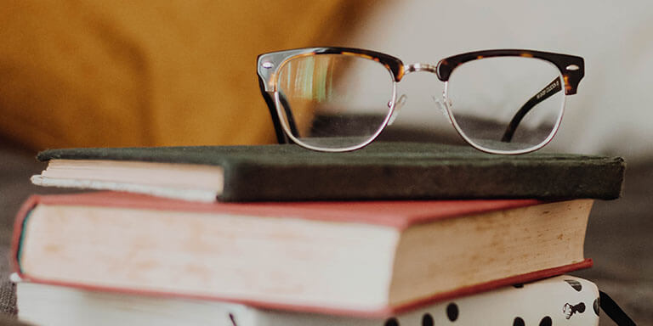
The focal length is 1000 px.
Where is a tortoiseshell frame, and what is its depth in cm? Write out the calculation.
Position in the image: (400, 70)
Edges: (259, 80), (578, 80)
Size in the image = 578 - 259 = 319 px
Physical size ≈ 14.0 cm
Depth = focal length × physical size / size in the image = 1000 × 14.0 / 319 = 43.9 cm
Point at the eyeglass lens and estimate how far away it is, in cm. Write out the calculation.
Position in the image: (506, 102)
Edges: (447, 99), (563, 103)
Size in the image = √((563 - 447)² + (103 - 99)²) = 116 px
Physical size ≈ 5.9 cm
Depth = focal length × physical size / size in the image = 1000 × 5.9 / 116 = 50.9 cm
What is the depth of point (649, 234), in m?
0.51
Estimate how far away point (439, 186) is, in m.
0.34
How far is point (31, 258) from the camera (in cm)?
34.1
